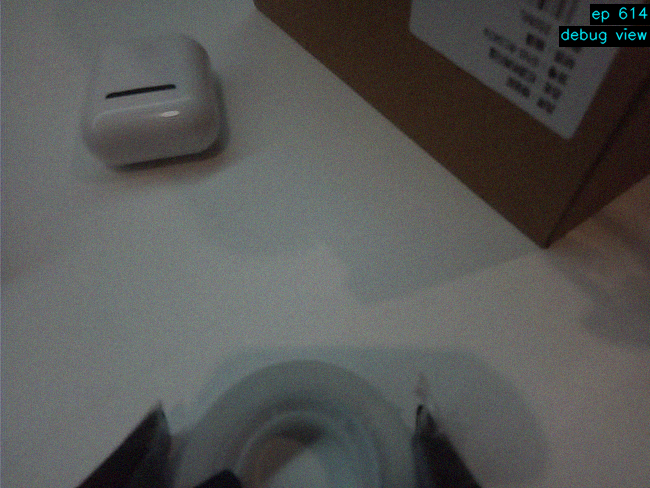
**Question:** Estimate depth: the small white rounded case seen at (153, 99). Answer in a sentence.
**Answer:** That's 14.2 cm.

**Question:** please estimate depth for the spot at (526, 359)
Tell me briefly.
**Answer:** Close to 11.9 cm.

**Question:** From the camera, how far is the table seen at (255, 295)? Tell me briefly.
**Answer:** Looks like 13.0 cm.

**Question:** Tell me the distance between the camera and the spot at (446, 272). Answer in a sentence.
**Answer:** It's 13.4 cm away.

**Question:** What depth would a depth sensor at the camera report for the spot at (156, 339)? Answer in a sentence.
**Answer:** The camera is 12.3 cm from the spot at (156, 339).

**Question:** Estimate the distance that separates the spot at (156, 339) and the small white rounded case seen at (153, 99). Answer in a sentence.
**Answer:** The distance is about 7.3 cm.

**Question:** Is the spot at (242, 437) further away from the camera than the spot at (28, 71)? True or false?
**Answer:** False.

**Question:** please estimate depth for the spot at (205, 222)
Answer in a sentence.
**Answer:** The depth is 14.4 cm.

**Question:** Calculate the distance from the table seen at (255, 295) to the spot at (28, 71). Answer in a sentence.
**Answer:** It comes to 14.5 cm.

